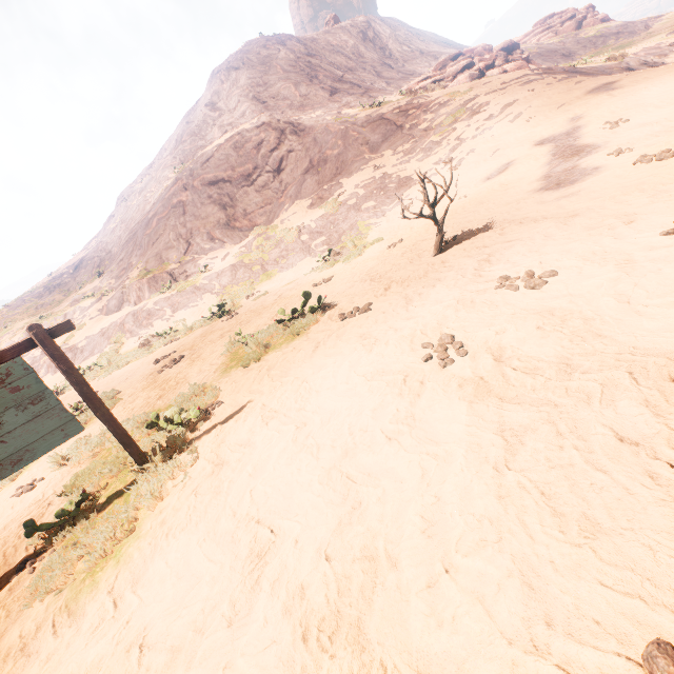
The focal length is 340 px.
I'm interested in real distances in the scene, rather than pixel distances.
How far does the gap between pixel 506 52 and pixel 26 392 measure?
44.4m

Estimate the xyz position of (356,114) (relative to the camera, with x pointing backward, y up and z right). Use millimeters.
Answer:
(-24500, 16193, 1416)

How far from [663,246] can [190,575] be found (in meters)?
6.12

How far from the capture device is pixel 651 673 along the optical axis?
1250 millimetres

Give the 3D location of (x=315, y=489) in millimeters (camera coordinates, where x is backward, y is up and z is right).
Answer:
(-2922, -1319, -187)

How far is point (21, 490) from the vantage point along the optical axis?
6.01m

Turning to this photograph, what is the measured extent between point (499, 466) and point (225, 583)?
7.13ft

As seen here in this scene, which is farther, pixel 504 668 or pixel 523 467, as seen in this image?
pixel 523 467

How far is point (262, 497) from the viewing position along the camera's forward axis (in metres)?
3.16

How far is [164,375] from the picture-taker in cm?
927

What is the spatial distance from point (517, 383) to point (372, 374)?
5.74 feet

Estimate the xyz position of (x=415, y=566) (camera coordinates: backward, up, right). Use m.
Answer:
(-2.02, -1.37, 0.47)

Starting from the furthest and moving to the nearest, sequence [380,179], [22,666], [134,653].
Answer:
[380,179] > [22,666] > [134,653]

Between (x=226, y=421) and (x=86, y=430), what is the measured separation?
16.4 feet

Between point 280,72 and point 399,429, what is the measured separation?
4416 centimetres

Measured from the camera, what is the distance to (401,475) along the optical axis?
2674 millimetres

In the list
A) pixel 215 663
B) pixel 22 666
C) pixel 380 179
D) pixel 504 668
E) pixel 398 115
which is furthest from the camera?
pixel 398 115

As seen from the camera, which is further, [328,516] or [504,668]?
[328,516]

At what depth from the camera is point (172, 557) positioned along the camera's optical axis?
9.60ft

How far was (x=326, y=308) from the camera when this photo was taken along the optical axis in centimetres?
820

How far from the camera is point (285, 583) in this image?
225cm

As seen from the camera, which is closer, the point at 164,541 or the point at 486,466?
the point at 486,466

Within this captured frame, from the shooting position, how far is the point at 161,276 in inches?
846
